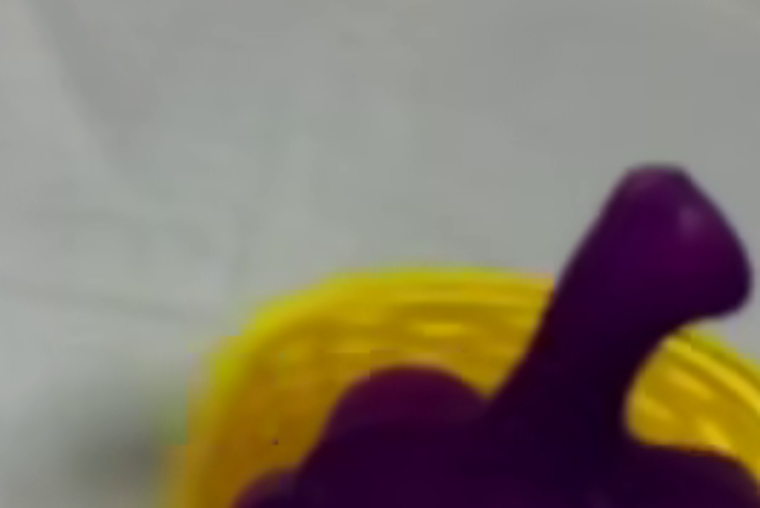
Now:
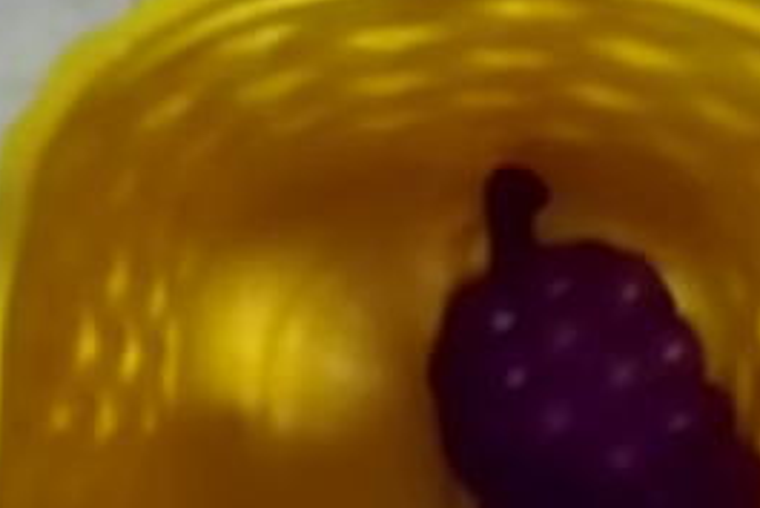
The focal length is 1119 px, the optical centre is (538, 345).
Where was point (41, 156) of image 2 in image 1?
[238, 372]
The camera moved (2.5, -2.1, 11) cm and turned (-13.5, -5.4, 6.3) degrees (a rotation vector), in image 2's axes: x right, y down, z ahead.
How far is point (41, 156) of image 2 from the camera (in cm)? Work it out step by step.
Same point in image 1: (238, 372)
Lens distortion: too large to triangulate
Depth by eye ≈ 15.3 cm
